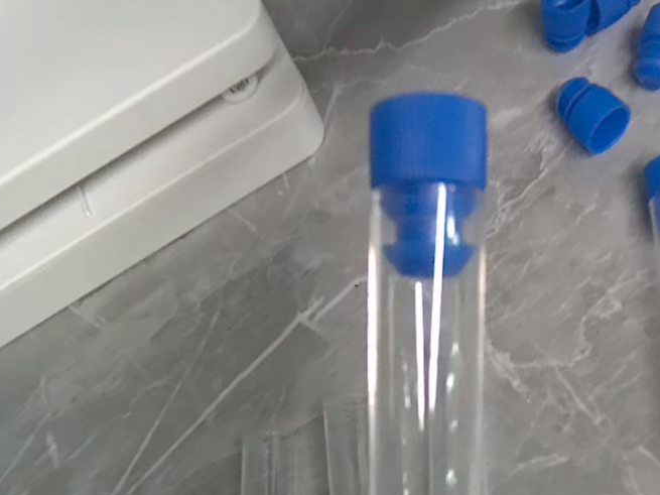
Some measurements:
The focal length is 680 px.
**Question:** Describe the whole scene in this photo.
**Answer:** A clear tube with a blue stopper is in the foreground, above a grey marble-patterned surface. More blue stoppers lie loose at the upper right, and other clear tubes are partly visible at the bottom and right edges. A white, rounded-corner object that looks like a plastic case or device is at the upper left.

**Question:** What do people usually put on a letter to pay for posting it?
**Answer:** A postage stamp

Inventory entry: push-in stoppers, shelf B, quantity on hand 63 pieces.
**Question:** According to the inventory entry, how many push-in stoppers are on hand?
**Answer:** 63 pieces

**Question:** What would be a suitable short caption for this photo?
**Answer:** Capped clear tube over grey marble

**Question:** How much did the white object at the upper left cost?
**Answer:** The photo doesn't show its price, so I can't tell.

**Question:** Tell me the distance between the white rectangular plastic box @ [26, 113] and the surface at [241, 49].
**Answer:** Roughly 59 millimetres in a straight line.

